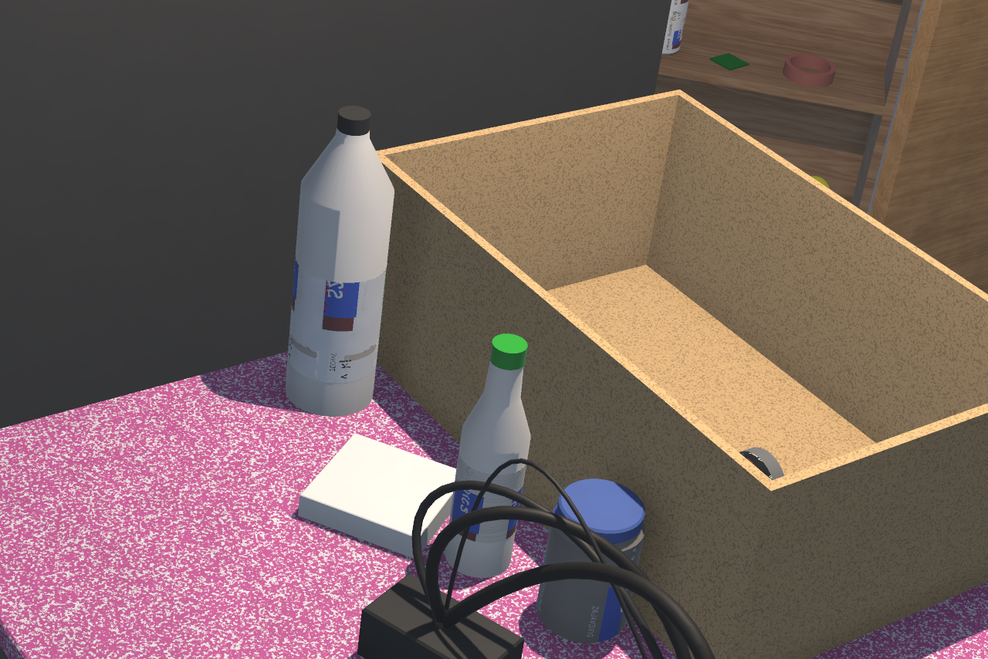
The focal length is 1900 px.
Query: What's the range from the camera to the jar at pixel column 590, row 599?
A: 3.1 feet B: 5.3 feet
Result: B: 5.3 feet
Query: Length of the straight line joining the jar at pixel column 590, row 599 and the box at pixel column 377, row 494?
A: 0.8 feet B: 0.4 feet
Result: A: 0.8 feet
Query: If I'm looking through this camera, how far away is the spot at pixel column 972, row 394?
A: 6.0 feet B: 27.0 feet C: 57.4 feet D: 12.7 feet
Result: A: 6.0 feet
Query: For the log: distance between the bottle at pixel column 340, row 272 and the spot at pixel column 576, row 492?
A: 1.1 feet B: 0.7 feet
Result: A: 1.1 feet
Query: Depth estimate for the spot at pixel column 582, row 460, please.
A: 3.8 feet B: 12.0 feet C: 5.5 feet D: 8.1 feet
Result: C: 5.5 feet
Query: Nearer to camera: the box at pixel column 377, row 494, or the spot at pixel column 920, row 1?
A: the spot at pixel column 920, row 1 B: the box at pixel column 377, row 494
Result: B: the box at pixel column 377, row 494
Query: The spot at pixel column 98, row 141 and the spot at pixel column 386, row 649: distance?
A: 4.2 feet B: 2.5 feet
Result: B: 2.5 feet
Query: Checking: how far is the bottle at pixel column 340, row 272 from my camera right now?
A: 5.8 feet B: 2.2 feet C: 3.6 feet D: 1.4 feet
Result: A: 5.8 feet
